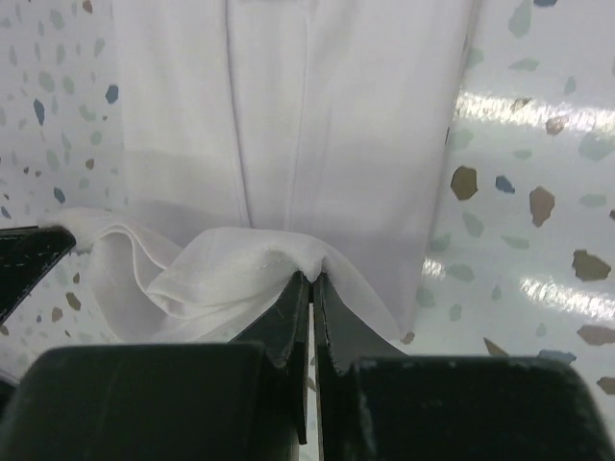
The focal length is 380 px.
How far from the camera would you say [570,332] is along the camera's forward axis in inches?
8.15

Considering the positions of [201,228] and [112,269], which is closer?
[112,269]

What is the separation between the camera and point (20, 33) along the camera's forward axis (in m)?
0.315

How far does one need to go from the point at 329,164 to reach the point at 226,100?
0.085 metres

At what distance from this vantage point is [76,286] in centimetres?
35.7

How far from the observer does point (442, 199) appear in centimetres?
21.8

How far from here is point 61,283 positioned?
364 millimetres

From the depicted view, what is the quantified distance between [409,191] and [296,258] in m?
0.106

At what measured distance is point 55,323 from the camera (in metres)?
0.382

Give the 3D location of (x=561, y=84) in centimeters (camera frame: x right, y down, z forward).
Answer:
(12.2, -7.6, 18.5)

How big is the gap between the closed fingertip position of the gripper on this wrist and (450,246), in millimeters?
109

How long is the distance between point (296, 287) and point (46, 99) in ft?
1.070

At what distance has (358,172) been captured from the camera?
23.2 centimetres

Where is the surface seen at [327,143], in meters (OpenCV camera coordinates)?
(0.007, -0.058, 0.236)

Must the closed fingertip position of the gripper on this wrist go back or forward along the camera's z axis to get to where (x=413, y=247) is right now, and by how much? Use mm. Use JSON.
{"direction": "forward", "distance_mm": 79}

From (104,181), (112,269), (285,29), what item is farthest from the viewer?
(104,181)

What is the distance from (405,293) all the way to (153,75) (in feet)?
0.771

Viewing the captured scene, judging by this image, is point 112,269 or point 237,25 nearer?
point 112,269

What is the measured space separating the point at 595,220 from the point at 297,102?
17.9 cm

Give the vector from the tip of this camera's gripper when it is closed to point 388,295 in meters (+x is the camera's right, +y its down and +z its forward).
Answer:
(0.048, 0.019, 0.089)

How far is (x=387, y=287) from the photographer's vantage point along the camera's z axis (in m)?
0.238

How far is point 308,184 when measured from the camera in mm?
246

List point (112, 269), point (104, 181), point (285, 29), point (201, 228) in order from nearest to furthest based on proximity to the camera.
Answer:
point (112, 269) → point (285, 29) → point (201, 228) → point (104, 181)

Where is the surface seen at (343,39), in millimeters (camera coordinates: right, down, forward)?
(17, -115, 219)

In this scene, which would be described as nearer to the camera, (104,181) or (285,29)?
(285,29)

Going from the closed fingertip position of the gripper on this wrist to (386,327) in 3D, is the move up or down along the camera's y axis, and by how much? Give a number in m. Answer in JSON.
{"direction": "down", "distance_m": 0.035}

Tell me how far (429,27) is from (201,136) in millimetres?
163
